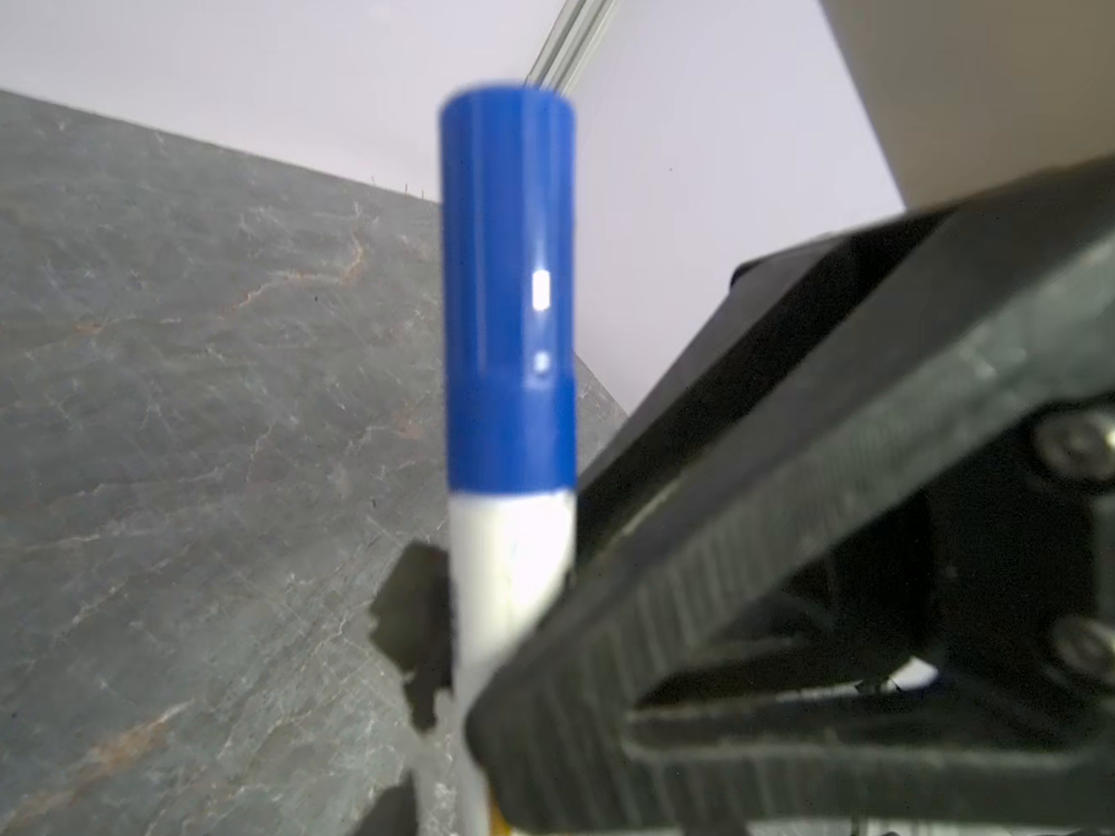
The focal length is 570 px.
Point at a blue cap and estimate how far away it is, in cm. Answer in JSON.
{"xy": [505, 128], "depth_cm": 5.7}
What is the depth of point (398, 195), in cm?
63.4
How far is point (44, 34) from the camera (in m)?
0.377
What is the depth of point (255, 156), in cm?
50.0
